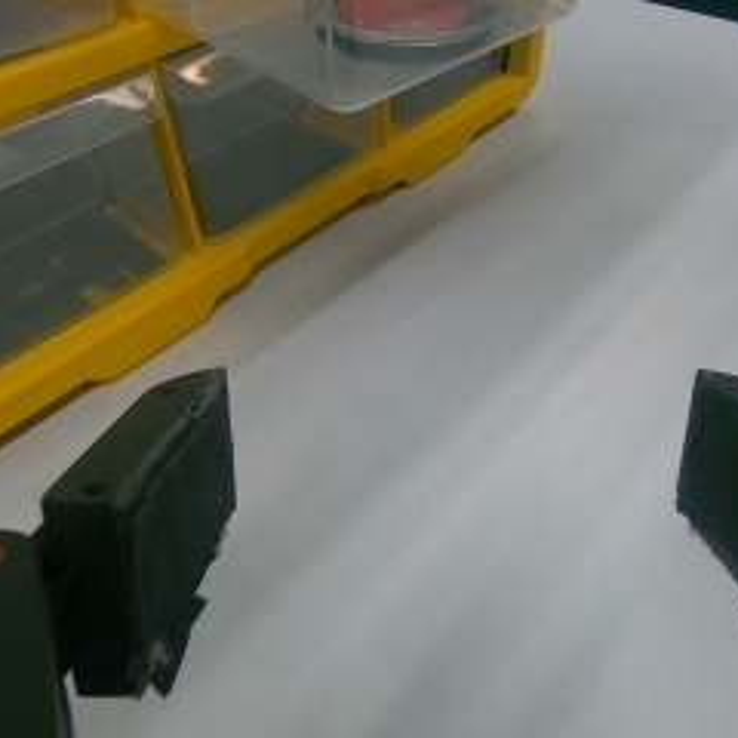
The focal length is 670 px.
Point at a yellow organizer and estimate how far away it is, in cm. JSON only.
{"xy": [112, 84], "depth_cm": 22.1}
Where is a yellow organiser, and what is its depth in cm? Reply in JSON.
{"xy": [23, 192], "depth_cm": 22.0}
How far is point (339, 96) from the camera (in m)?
0.182
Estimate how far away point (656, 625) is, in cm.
20.8
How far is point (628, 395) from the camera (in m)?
0.271
